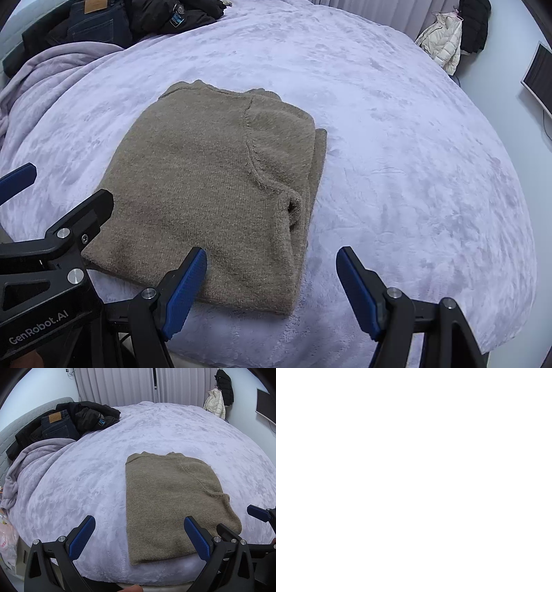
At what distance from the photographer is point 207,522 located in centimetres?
13.5

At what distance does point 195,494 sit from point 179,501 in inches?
1.48

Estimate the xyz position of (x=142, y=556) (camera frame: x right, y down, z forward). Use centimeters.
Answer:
(0.5, 9.5, 12.0)

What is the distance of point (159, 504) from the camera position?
0.17 m

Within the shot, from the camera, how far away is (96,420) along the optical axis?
538 mm

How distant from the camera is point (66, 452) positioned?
0.45 meters

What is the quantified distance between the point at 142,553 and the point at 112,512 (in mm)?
111

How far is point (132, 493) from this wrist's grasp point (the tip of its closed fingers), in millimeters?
70

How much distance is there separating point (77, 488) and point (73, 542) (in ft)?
0.80

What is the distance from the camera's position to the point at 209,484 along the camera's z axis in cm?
18.2

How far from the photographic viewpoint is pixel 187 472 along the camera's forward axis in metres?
0.22

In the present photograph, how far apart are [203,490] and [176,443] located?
0.28 m

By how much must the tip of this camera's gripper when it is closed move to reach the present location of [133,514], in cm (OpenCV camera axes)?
(-0.8, 1.2, 3.6)

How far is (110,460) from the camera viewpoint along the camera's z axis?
1.132 feet

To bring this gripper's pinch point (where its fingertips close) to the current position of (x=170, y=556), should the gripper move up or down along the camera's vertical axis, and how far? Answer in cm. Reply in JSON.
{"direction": "down", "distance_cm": 6.2}

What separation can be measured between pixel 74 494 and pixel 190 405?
1627 millimetres

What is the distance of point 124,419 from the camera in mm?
695

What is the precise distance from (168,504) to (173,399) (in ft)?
6.36

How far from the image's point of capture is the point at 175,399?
1.28 meters

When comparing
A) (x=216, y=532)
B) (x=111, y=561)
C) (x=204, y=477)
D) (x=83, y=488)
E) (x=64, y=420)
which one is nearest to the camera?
(x=216, y=532)

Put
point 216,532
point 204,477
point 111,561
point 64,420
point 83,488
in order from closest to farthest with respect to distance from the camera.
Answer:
point 216,532, point 111,561, point 204,477, point 83,488, point 64,420

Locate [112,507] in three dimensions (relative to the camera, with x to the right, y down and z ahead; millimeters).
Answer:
(-57, 46, 218)

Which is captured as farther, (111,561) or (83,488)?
(83,488)

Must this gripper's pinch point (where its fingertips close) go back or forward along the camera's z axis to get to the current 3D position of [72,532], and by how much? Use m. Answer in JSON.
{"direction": "back", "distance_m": 0.059}

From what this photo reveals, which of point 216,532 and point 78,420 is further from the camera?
point 78,420

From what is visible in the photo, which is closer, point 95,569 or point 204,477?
point 95,569

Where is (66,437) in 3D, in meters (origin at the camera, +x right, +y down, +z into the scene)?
(-0.453, -0.304, 0.503)
